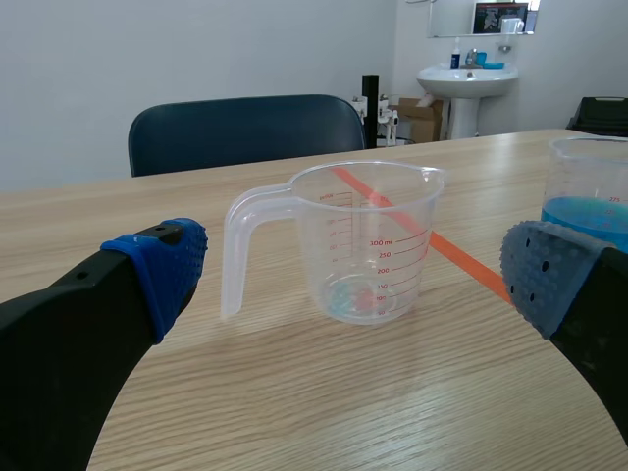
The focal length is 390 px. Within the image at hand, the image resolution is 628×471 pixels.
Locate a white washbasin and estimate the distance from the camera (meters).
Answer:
(468, 76), 2.186 meters

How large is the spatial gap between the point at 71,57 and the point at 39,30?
0.309 ft

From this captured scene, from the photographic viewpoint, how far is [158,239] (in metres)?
0.095

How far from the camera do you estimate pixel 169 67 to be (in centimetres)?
138.4

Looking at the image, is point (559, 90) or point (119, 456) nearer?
point (119, 456)

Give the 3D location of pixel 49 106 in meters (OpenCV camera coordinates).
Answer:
(-0.836, -0.425, 1.192)

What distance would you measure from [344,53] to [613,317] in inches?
82.13

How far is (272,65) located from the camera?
164.2cm

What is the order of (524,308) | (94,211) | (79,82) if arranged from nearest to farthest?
(524,308) → (94,211) → (79,82)

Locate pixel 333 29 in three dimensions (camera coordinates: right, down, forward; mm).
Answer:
(74, -1003, 1806)

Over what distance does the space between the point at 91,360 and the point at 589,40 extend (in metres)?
2.761

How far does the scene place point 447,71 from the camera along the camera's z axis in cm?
233.6

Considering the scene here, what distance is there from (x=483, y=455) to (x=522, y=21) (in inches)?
103.36

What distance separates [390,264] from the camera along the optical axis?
0.218 meters

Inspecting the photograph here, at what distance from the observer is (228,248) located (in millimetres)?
237

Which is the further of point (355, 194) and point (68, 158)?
point (68, 158)

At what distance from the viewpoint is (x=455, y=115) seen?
7.563 feet

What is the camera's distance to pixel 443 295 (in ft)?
0.919
